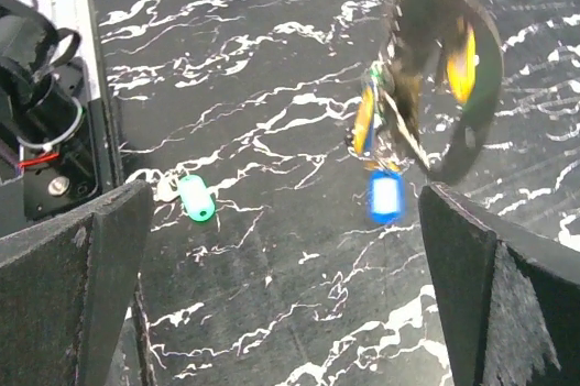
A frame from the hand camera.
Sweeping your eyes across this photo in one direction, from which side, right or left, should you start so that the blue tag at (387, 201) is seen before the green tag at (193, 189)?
right
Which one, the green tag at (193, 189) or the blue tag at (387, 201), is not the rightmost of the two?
the green tag
